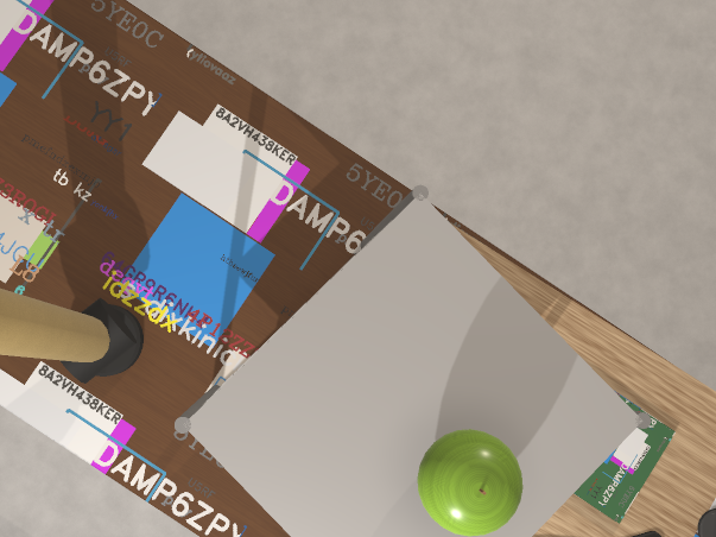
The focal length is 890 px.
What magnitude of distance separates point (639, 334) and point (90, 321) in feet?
5.062

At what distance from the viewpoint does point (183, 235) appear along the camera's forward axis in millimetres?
1113

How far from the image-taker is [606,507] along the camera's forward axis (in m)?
1.125

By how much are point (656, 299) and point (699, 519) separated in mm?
1057

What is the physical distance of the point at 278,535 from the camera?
109.8cm

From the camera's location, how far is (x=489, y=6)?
84.71 inches

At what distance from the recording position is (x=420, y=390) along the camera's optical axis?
70.4 centimetres

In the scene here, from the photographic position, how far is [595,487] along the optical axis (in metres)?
1.126

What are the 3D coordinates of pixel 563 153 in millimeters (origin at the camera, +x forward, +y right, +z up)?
(2143, 489, 273)

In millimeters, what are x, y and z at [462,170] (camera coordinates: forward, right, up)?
(2116, 247, 232)

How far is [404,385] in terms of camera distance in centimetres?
70.3

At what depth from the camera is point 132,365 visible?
1.091 meters

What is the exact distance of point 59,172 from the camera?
1.103m

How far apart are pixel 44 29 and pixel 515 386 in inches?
30.32

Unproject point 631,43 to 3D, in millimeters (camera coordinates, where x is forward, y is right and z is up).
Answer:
(2179, 659, 544)
